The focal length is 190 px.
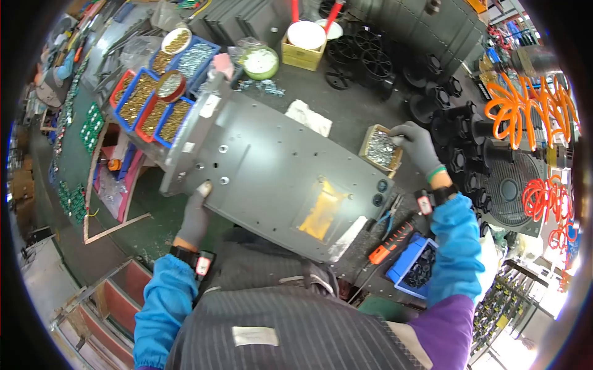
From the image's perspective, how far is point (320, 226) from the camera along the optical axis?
39.7cm

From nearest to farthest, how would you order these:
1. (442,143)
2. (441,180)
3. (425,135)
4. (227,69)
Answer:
1. (441,180)
2. (425,135)
3. (227,69)
4. (442,143)

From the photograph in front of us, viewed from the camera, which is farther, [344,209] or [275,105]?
[275,105]

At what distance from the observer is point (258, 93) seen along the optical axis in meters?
0.493

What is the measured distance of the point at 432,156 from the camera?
334mm

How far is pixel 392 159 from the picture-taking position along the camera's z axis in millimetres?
525

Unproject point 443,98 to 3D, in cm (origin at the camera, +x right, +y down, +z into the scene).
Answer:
(41.7, -24.4, 37.3)

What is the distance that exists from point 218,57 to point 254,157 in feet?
1.102

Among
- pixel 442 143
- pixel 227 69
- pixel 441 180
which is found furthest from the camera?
pixel 442 143

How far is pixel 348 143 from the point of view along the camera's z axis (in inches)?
20.85

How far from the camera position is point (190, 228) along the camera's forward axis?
0.332 meters

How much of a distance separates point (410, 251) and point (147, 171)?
1487 millimetres

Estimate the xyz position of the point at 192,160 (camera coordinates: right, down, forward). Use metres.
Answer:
(-0.220, -0.049, 0.355)

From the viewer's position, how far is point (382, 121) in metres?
0.539

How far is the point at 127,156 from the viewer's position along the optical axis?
810mm

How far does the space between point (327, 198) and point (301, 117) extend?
0.793ft

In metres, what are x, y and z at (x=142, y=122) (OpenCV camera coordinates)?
(-0.490, -0.196, 0.429)

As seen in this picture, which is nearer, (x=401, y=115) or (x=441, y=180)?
(x=441, y=180)

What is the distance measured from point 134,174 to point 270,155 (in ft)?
3.398

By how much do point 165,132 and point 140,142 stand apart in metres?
0.133

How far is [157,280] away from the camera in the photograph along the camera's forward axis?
23.9 cm

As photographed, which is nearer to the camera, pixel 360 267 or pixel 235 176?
pixel 235 176

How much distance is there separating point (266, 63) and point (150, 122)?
1.338ft
